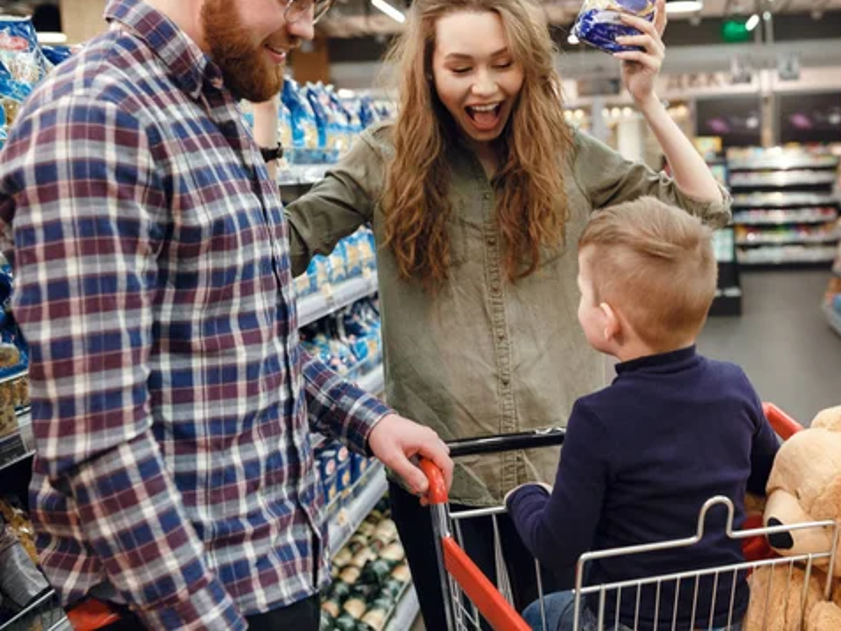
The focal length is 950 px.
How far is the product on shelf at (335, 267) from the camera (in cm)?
336.5
